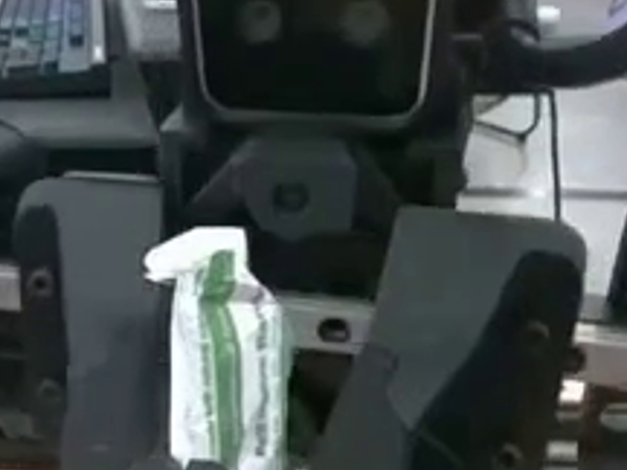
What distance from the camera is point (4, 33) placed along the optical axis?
3.298 ft

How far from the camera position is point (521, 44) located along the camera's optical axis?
18.4 cm

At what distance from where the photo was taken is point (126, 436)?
0.453 feet

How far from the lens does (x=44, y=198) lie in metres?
0.171

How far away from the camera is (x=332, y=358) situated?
18.0cm

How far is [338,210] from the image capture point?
7.28 inches

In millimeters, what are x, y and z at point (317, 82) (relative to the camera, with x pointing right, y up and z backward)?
(0, 28, -184)

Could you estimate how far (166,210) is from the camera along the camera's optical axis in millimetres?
189

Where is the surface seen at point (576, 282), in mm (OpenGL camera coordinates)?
(40, -8, -161)

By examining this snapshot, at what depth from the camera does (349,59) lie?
18.1cm

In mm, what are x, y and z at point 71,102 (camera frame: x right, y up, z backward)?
(-237, 131, -914)

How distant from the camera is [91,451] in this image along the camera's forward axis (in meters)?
0.135
